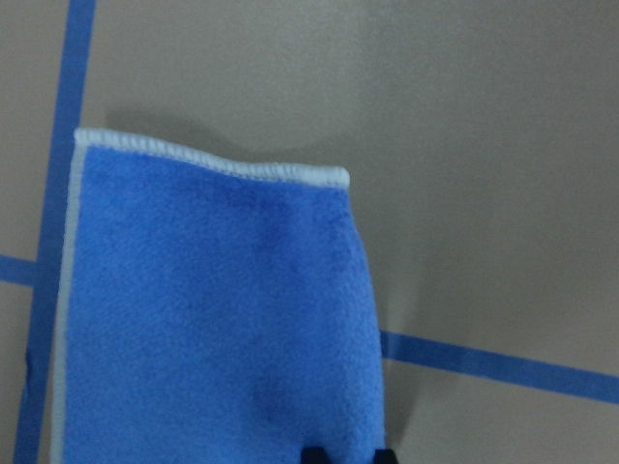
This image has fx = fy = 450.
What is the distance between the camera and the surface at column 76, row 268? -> 15.7 centimeters
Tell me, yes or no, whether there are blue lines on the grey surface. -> Yes, there are blue lines.
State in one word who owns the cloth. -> Unknown
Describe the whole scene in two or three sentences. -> A blue cloth with pale edging lies on a flat greyish surface marked with dark blue lines that cross. Small dark tips, probably the gripper's, are visible at the bottom edge of the photo, over the cloth.
